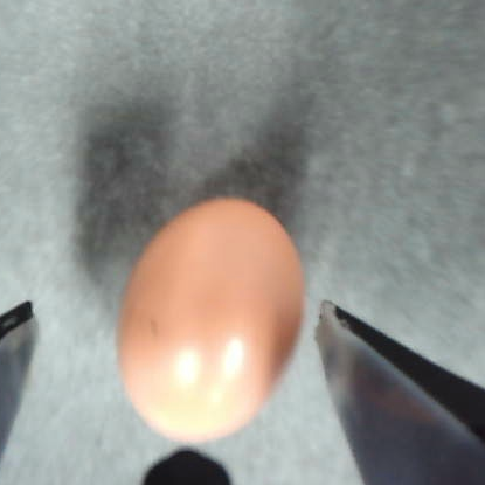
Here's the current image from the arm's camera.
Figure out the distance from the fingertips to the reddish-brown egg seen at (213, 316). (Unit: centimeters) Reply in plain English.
2.6 centimeters, roughly.
